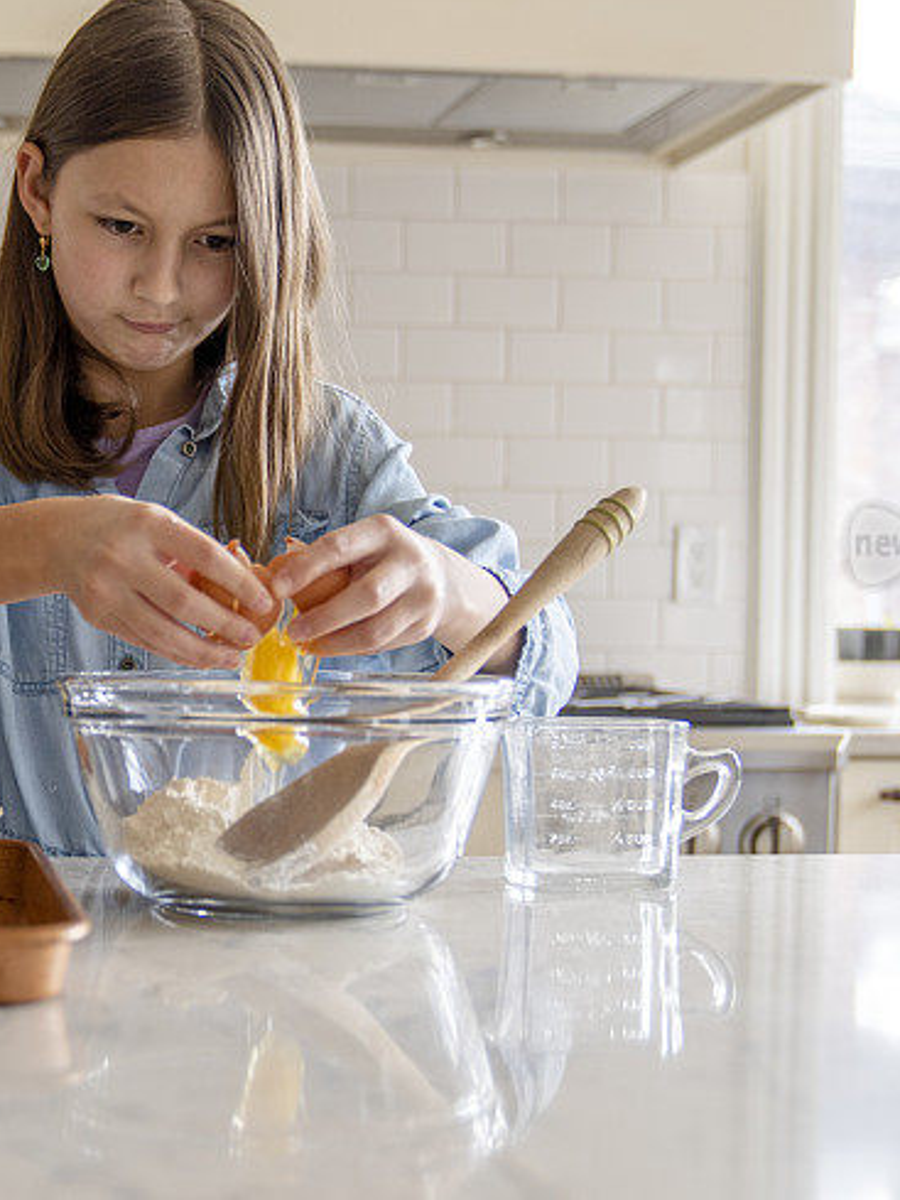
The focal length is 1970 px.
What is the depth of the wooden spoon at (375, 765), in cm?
93.1
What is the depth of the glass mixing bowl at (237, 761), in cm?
95.7
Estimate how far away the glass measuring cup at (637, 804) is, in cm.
108.0
